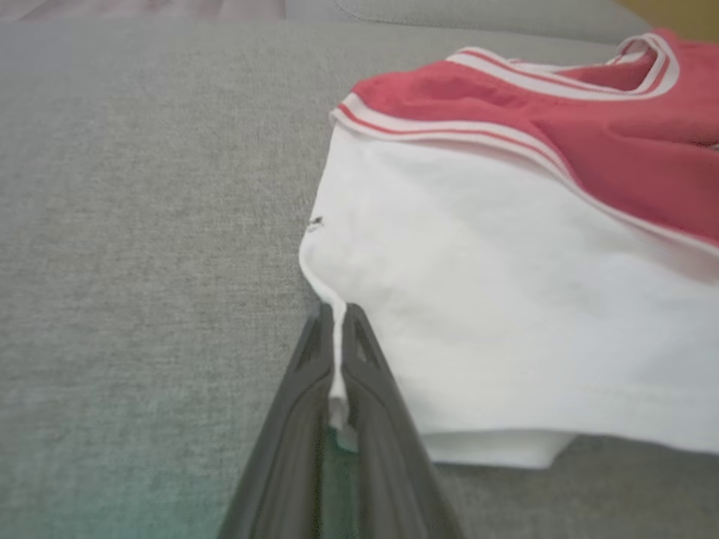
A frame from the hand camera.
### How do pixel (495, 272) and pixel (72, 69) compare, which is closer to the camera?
pixel (495, 272)

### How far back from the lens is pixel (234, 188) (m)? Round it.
roughly 0.13m

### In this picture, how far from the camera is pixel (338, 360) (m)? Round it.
roughly 0.08m

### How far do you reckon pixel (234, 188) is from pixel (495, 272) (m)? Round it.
roughly 0.09m

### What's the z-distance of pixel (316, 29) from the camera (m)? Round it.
roughly 0.25m

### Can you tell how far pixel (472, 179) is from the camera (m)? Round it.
roughly 0.14m

